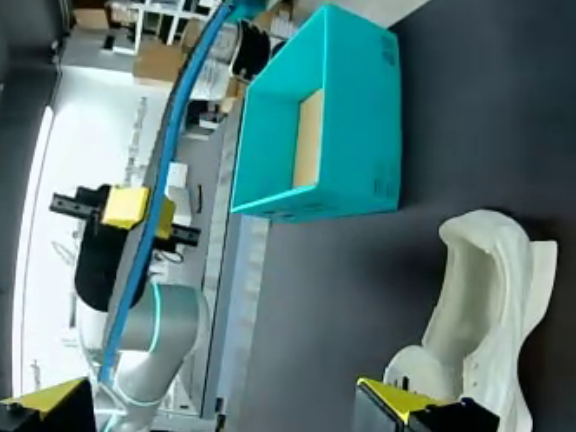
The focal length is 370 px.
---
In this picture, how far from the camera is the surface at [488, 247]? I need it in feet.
0.8 ft

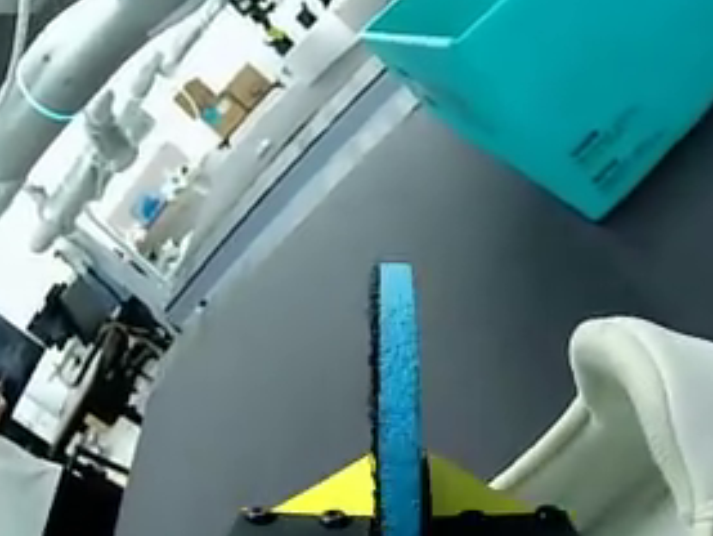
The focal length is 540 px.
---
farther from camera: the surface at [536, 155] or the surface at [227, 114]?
the surface at [227, 114]

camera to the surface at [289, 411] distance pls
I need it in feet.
1.5 ft

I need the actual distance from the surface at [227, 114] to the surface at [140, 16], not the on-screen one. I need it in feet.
13.5 ft

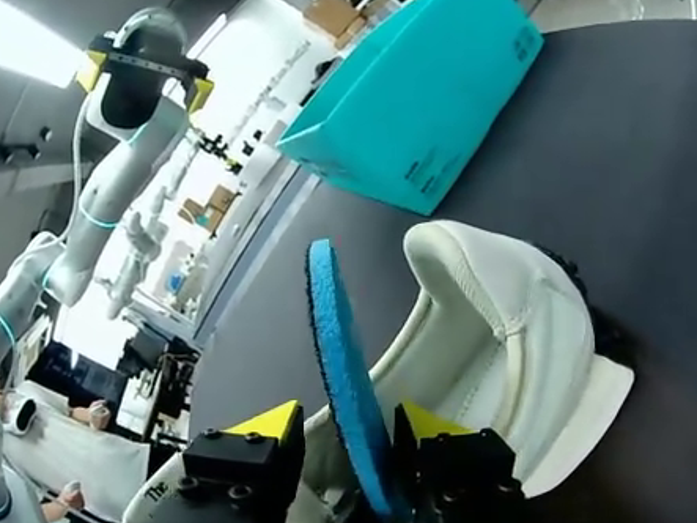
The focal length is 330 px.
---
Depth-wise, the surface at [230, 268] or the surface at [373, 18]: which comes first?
the surface at [230, 268]

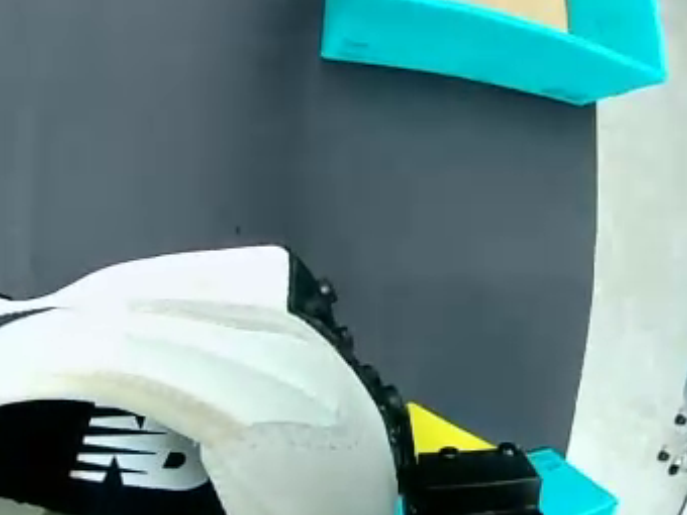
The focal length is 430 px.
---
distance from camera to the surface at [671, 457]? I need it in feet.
5.3 ft

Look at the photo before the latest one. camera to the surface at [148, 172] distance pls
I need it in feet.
1.6 ft

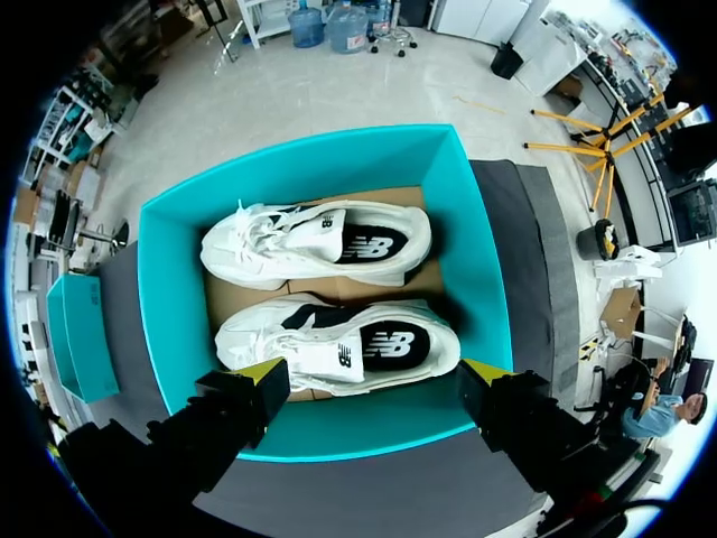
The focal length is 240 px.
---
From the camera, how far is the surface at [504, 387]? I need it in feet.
0.2 ft

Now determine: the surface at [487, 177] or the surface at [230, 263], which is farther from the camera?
the surface at [487, 177]

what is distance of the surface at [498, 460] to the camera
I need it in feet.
1.0 ft

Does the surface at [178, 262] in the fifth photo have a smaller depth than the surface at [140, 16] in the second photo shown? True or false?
true

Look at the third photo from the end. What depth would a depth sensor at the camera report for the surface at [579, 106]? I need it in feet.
0.7 ft

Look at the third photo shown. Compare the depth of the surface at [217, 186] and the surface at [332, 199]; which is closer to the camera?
the surface at [332, 199]

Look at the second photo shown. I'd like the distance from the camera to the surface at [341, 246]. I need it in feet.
2.0 ft

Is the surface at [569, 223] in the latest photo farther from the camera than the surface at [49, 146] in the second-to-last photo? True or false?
true

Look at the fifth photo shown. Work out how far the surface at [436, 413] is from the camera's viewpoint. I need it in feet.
0.7 ft

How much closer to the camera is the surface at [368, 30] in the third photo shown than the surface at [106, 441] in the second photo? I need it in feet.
7.3 ft

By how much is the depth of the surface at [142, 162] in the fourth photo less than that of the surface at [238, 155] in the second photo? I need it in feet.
6.1 ft

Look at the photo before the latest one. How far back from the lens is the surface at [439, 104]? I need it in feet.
1.3 ft

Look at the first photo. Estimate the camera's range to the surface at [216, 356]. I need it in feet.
4.2 ft

